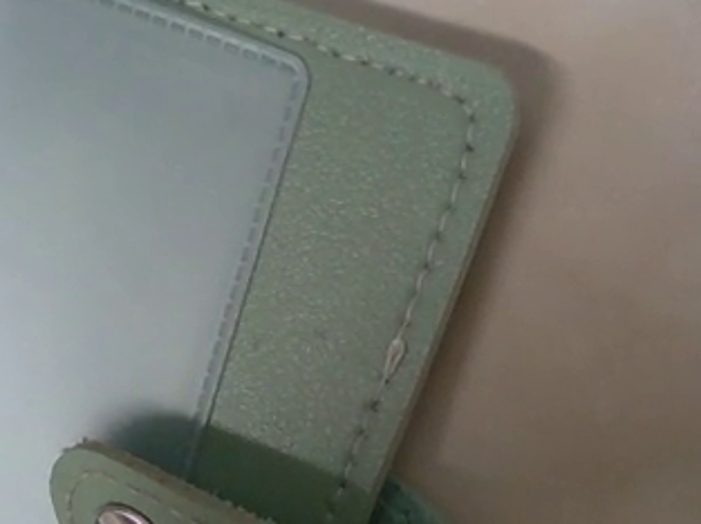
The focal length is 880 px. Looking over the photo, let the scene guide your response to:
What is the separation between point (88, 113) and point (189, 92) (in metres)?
0.012

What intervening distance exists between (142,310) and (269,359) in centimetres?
1.5

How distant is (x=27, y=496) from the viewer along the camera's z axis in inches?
3.98

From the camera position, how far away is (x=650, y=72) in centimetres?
8.1

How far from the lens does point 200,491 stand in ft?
0.295

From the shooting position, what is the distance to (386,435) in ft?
0.280

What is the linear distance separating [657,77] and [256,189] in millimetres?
39

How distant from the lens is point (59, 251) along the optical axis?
0.097 meters

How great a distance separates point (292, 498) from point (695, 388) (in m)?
0.041

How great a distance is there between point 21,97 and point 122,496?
0.045m

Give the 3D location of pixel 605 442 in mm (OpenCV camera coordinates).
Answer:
(24, 17, 83)

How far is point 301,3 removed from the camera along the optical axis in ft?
0.304

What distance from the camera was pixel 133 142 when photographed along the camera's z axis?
0.306 feet

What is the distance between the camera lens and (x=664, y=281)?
0.081 meters

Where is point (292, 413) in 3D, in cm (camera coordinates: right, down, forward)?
(-0.6, 1.5, 8.8)

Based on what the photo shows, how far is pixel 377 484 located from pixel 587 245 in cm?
3.1

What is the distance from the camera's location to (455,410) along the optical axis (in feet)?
0.290

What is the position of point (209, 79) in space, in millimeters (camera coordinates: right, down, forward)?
(-14, -18, 90)
